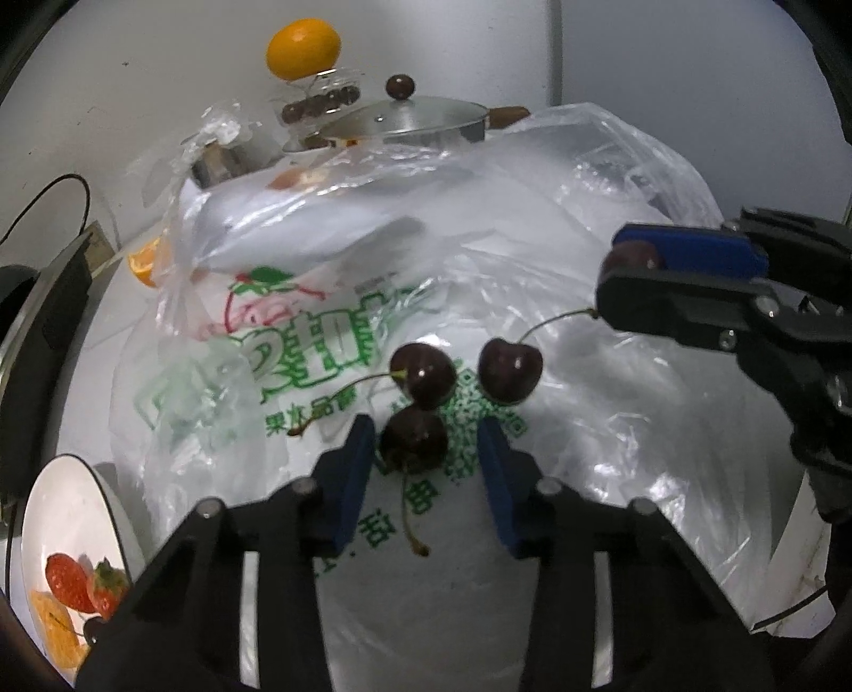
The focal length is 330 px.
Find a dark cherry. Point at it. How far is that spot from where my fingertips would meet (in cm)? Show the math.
Where the fingertips would meet: pixel (423, 428), depth ~ 13.1 cm
Dark cherry: pixel (430, 373), depth ~ 12.8 cm
Forward = object depth - fingertip depth = 12.8 - 13.1 = -0.3 cm
Right of the fingertips ~ 0.3 cm
Down from the fingertips ~ -2.3 cm
Total distance = sqrt(forward**2 + right**2 + down**2) = sqrt((-0.3)**2 + 0.3**2 + (-2.3)**2) = 2.3 cm
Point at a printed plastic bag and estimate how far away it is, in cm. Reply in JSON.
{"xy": [459, 250], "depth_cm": 15.4}
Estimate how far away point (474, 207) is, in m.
0.13
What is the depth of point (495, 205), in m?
0.13
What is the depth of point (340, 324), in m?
0.17
